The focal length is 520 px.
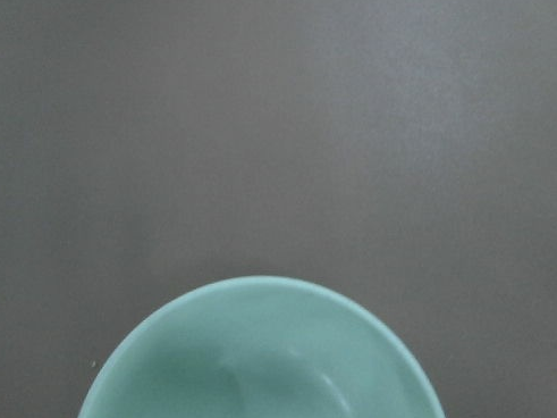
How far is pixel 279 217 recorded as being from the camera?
275mm

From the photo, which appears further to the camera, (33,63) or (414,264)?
(33,63)

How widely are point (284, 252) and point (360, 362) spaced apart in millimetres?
69

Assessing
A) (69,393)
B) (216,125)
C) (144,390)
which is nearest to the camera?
(144,390)

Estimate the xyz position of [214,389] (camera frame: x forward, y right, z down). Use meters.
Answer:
(0.239, -0.029, 0.082)

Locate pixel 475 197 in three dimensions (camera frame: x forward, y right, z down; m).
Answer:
(0.269, 0.101, -0.006)

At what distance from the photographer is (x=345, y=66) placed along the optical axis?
0.306m

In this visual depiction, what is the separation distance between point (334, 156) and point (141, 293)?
0.124 m

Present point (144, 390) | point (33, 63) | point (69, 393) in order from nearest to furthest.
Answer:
point (144, 390)
point (69, 393)
point (33, 63)

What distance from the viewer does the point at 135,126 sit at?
303 mm

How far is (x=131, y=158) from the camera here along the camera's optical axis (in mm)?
296

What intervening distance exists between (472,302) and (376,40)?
160mm

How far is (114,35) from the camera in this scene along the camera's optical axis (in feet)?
1.080

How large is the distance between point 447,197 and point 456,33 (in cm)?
10.5

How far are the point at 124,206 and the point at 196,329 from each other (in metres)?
0.094

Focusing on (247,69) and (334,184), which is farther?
(247,69)

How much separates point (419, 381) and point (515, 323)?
0.074m

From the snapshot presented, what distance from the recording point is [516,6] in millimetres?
311

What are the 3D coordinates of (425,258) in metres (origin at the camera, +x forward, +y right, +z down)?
(0.260, 0.073, 0.024)

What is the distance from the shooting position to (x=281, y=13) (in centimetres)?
32.4

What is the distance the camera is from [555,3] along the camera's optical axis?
309 millimetres

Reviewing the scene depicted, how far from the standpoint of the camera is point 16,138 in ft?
1.008
